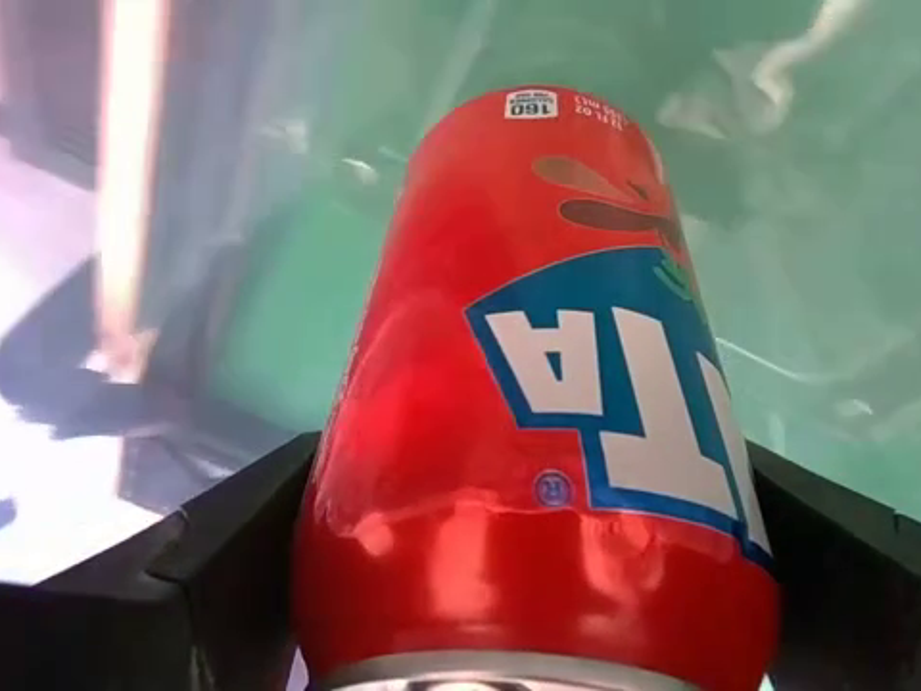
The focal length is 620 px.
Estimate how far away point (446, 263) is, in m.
0.089
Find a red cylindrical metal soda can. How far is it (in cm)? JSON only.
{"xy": [534, 549], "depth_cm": 6.1}
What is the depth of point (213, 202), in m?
0.185
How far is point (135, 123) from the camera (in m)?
0.172
